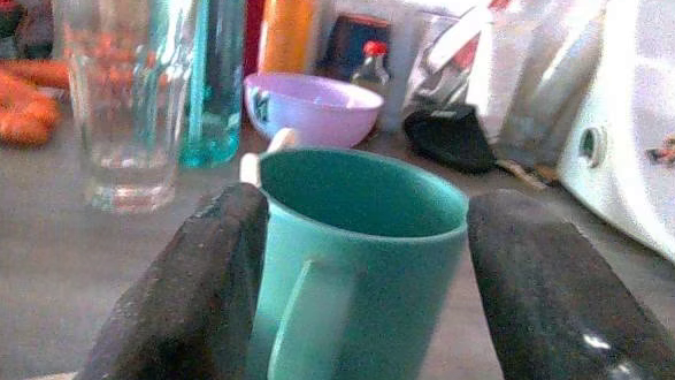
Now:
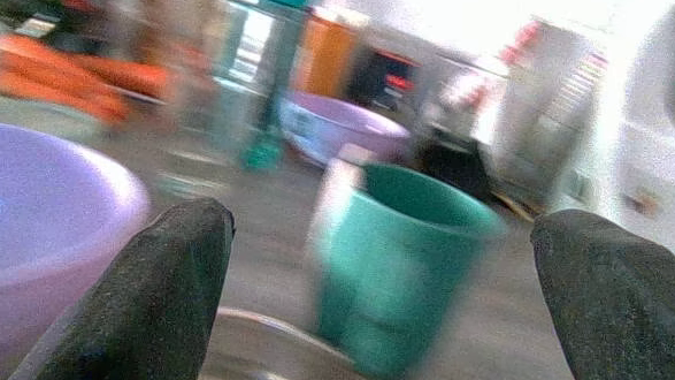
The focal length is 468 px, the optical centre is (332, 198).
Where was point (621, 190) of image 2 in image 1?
[641, 142]
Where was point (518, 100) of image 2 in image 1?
[512, 52]
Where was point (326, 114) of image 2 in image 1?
[295, 93]
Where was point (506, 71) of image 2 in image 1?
[495, 21]
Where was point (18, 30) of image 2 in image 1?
out of view
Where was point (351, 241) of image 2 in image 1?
hidden
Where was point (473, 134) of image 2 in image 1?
[465, 96]
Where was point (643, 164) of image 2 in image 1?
[665, 108]
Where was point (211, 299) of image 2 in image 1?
on the gripper
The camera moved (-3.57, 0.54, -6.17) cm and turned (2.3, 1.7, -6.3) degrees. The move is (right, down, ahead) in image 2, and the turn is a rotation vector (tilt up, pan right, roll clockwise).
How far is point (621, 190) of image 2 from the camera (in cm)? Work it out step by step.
Match in image 1: (641, 142)
Lens distortion: small
Without the rotation = (641, 142) rotated by (-2.3, -1.7, 6.3) degrees = (624, 195)
Disparity in y = 195 - 190 = 5 px, too small to triangulate
Depth: about 42.0 cm
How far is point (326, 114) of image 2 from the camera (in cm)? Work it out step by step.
Match in image 1: (295, 93)
Lens distortion: small
Without the rotation = (295, 93) rotated by (-2.3, -1.7, 6.3) degrees = (292, 108)
Disparity in x = 292 - 326 = -34 px
Pixels from centre = 292 - 332 = -40 px
Depth = (focal length * move right - pixels from centre * move ahead) / disparity = (468 * (-3.57) - (-40) * (-6.17)) / (-34) = (-1670.76 - 246.8) / (-34) = -1917.56 / (-34) = 56.4 cm
